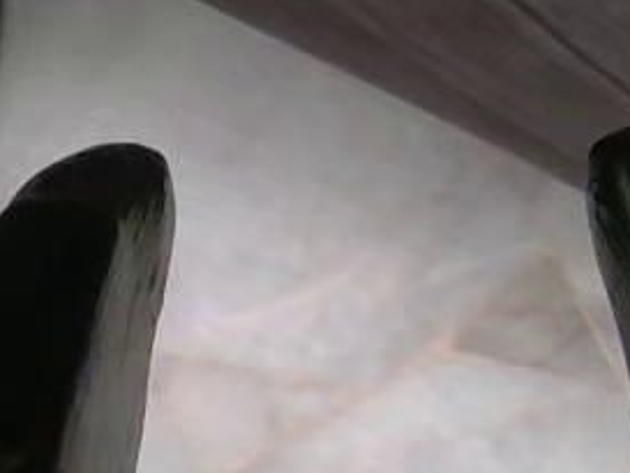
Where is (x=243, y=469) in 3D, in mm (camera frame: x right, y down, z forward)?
(-54, 172, 707)

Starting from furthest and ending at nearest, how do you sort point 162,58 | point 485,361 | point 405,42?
point 485,361 > point 162,58 > point 405,42

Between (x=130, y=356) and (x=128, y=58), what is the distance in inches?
20.93

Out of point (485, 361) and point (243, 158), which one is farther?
point (485, 361)

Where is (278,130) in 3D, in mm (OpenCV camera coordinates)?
(-25, -72, 618)

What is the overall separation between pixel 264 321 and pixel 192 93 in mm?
171

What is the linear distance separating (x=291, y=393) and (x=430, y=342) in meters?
0.108

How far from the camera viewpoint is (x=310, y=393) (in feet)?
2.276

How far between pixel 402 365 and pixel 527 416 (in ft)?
0.389

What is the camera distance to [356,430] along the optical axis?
715 millimetres

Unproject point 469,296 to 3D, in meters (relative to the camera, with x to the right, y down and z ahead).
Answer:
(0.112, 0.042, 0.692)

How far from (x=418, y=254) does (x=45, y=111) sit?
0.907 ft

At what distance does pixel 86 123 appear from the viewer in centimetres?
59.4

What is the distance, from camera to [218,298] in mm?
650

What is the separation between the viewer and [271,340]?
0.669 metres

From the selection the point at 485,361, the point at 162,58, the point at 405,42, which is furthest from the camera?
the point at 485,361

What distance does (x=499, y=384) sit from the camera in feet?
2.395

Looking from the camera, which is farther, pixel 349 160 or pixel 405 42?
pixel 349 160

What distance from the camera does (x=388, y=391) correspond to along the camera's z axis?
2.323 feet

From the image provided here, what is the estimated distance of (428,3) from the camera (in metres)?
0.263

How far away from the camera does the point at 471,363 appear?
0.716 meters

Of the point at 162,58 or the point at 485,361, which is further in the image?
the point at 485,361

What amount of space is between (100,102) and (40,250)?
54.1 cm
